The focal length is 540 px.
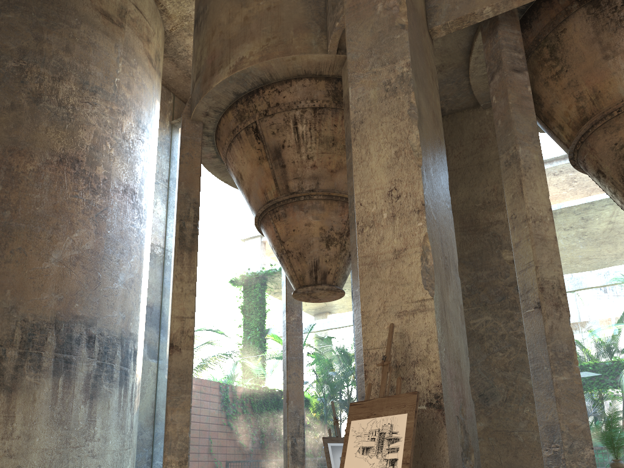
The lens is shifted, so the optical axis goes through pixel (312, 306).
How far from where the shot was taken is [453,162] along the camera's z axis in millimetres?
8321

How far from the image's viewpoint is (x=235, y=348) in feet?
78.3

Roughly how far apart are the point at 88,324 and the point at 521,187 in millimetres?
7158

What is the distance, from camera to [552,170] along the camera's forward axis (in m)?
39.8

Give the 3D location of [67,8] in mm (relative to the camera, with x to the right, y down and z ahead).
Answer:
(-4655, -5676, 10214)

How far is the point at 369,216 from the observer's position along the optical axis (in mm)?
4677

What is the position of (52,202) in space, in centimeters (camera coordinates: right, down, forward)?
(-442, -178, 913)

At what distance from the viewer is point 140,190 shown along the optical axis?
11.0 m

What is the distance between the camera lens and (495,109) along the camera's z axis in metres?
6.09

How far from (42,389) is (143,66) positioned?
23.9ft

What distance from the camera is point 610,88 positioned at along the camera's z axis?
605 centimetres

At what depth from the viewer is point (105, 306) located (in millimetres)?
9536

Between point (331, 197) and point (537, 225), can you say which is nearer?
point (537, 225)

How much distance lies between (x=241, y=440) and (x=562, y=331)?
1352 inches

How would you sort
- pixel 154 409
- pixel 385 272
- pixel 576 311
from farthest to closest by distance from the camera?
pixel 576 311 → pixel 154 409 → pixel 385 272

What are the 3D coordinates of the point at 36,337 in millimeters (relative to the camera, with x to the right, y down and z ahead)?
(-4347, 487, 8442)

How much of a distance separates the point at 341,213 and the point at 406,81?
3.14m

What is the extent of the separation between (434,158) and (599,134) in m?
2.61

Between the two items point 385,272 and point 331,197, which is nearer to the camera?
point 385,272

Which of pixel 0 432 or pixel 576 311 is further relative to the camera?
pixel 576 311

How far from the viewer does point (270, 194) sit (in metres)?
8.01

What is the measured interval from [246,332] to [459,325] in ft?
132

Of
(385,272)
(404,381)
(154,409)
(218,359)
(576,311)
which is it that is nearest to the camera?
(404,381)
